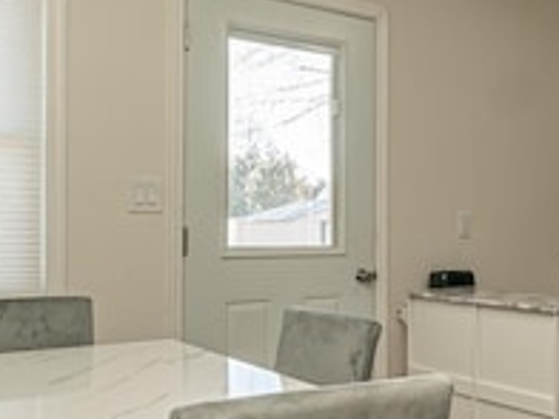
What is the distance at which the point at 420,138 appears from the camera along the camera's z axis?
3.76 m

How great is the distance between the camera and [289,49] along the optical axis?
346 centimetres

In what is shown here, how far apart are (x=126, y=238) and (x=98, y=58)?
67 cm

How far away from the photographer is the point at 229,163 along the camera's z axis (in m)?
3.29

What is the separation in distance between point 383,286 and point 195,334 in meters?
0.95

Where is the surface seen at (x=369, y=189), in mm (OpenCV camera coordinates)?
(444, -88, 3607)

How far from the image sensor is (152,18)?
311 cm

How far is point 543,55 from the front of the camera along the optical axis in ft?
13.9

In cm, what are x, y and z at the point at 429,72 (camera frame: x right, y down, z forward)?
(77, -68, 381)

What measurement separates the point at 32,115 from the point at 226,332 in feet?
3.65

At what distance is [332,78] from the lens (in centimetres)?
356

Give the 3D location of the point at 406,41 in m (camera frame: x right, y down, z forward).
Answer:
(0.64, -0.81, 3.75)

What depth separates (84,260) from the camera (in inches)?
116

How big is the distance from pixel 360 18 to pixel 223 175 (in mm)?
1036

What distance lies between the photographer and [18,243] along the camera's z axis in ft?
9.48

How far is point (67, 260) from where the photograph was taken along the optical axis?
291cm
